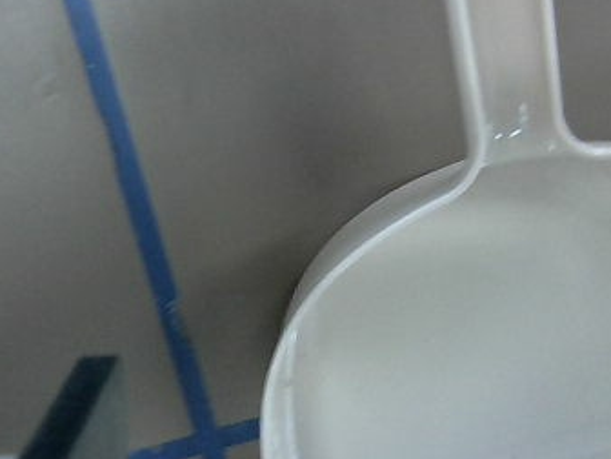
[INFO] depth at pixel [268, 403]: 34.5 cm
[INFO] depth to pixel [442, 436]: 35.9 cm
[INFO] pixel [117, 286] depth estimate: 33.7 cm
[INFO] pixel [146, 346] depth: 34.3 cm
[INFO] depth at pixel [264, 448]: 35.0 cm
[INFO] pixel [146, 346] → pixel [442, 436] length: 12.9 cm
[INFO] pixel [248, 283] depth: 34.0 cm
